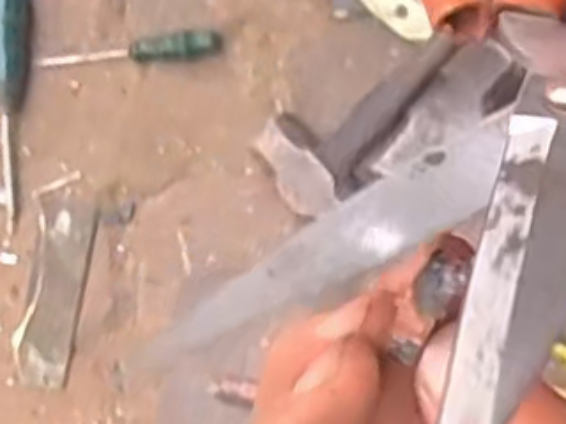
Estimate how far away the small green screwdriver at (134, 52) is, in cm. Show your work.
Opposite edges: (38, 59), (224, 43)
True size parallel to the image plane ≈ 13.9 cm
Apparent size = √((224 - 38)² + (59 - 43)²) = 187 px
Focal length ≈ 1080 px
Distance from the camera = focal length · true size / apparent size = 1080 · 13.9 / 187 = 80.3 cm
